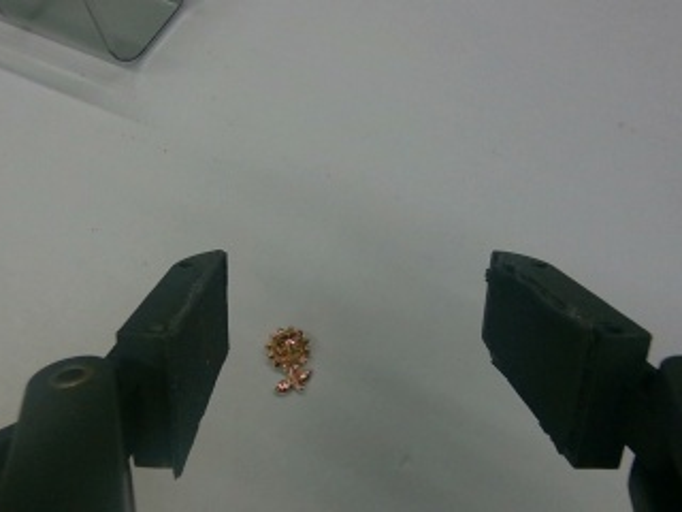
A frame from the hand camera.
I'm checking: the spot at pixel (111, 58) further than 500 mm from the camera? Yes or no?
no
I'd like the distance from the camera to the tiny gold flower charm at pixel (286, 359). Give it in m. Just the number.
0.157
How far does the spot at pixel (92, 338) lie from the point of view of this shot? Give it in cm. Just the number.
15.5
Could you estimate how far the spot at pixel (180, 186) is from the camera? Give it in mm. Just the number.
182
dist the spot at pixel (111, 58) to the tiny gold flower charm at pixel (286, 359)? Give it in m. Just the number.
0.160
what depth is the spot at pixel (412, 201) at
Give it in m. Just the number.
0.187
